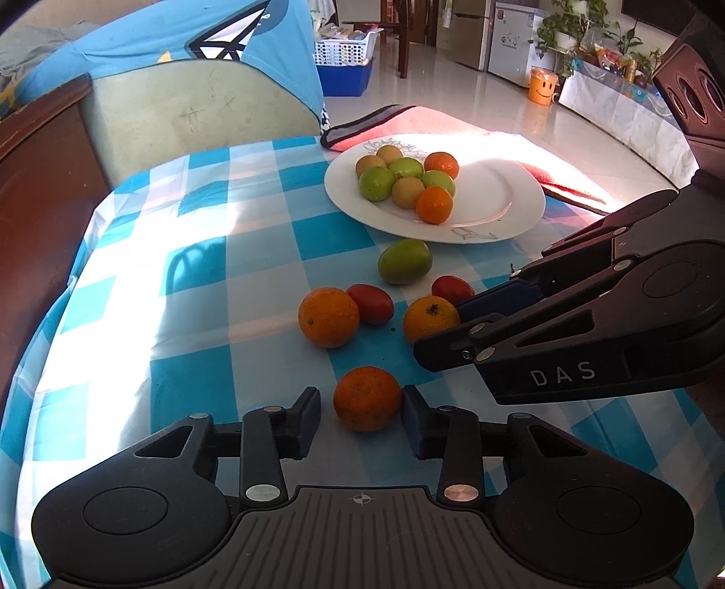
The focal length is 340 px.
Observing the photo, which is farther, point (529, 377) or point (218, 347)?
point (218, 347)

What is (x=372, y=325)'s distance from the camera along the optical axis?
0.662ft

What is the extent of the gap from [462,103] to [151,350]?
1927 mm

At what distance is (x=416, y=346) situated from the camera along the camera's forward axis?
16.8 cm

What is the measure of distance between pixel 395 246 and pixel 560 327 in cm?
14.0

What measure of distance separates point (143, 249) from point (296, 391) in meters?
0.214

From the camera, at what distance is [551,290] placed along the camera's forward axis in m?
0.149

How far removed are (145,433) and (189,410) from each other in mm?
32

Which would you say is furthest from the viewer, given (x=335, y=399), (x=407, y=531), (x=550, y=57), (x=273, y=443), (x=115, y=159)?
(x=550, y=57)

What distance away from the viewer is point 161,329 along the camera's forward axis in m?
0.200

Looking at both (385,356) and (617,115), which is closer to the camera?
(385,356)

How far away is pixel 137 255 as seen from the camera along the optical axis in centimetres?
25.6

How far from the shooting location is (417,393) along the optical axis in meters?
0.133

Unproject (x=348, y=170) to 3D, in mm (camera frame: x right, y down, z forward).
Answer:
(-14, -136, 304)

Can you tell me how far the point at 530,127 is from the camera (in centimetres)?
140.8

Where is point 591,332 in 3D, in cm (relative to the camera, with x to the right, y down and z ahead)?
(5.7, 0.5, 7.1)

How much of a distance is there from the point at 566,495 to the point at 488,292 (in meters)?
0.128

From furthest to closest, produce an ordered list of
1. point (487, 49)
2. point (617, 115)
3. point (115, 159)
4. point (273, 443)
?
point (487, 49), point (617, 115), point (115, 159), point (273, 443)

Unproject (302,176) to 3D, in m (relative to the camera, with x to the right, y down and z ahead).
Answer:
(-0.064, -0.144, 0.332)

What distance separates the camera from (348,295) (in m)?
0.186

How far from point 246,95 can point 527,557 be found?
0.469 meters

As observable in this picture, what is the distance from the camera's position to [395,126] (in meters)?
0.370

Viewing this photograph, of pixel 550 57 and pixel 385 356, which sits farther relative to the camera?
pixel 550 57
